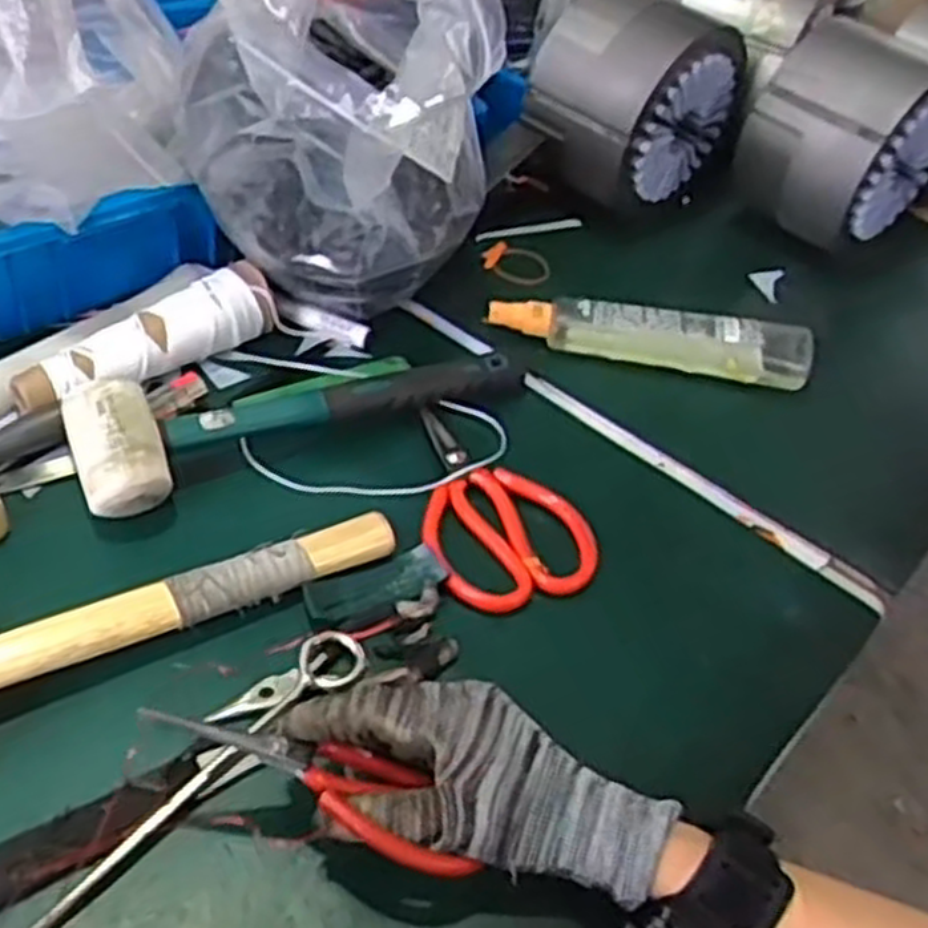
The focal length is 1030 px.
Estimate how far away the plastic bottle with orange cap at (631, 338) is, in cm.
71.4
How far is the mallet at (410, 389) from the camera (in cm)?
62.7
